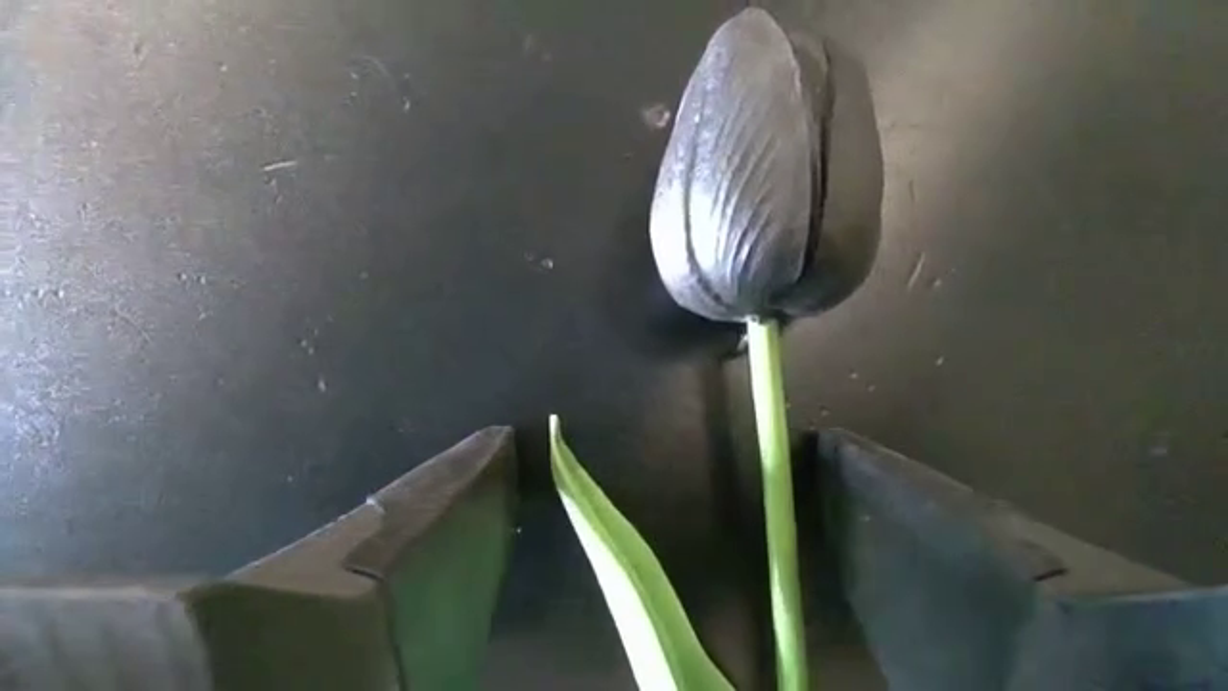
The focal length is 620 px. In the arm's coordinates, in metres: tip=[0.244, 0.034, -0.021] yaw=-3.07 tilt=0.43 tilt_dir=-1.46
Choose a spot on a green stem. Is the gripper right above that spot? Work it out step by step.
Green stem: at (760, 329)
Going straight down, the gripper lands at: (675, 459)
Error right in the image ≈ 0.007 m
Error up in the image ≈ 0.020 m
Image right, in the arm's axes = (cos(yaw), sin(yaw)) = (cos(-3.07), sin(-3.07)) = (-0.997, -0.072)
Image up, in the arm's axes = (-sin(yaw), cos(yaw)) = (0.072, -0.997)
Move = error right · image right + error up · image up = 0.007 · (-0.997, -0.072) + 0.020 · (0.072, -0.997) = (-0.006, -0.020) m
Target = tip + move = (0.244, 0.034) + (-0.006, -0.020) = (0.238, 0.014) m
Length of the move = √((-0.006)² + (-0.020)²) = 0.021 m
Lined up (within 0.02 m)? 0.021 ≥ 0.02, so no
